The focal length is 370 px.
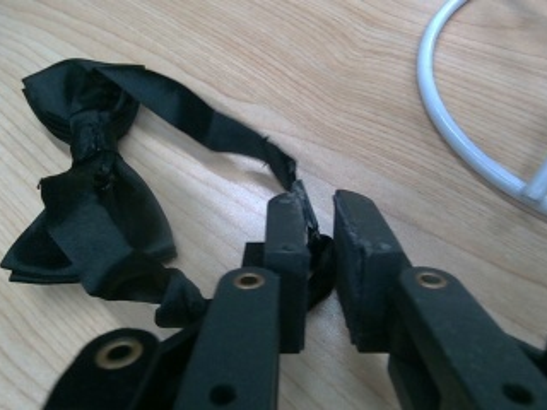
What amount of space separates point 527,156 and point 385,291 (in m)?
0.080

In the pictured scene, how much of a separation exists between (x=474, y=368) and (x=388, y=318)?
24 millimetres

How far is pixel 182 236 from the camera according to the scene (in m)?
0.123

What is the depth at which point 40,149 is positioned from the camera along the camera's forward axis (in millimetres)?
154

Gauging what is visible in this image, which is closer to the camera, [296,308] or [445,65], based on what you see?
[296,308]

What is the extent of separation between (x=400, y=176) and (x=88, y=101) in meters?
0.116

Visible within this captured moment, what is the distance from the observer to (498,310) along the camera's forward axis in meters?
0.095

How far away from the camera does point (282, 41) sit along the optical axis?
0.529ft

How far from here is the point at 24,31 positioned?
20.0 centimetres

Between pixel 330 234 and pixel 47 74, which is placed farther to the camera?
pixel 47 74

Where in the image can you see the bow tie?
[88, 205]

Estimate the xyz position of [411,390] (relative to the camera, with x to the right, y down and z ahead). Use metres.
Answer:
(0.024, 0.032, 0.063)

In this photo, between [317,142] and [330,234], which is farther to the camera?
[317,142]

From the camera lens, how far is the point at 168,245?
0.388 ft

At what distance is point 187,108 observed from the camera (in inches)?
5.22

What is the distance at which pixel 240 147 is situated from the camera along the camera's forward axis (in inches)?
5.05

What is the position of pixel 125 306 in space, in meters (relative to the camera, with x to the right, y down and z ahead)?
(-0.045, 0.031, 0.114)

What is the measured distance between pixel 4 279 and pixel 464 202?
0.495 feet
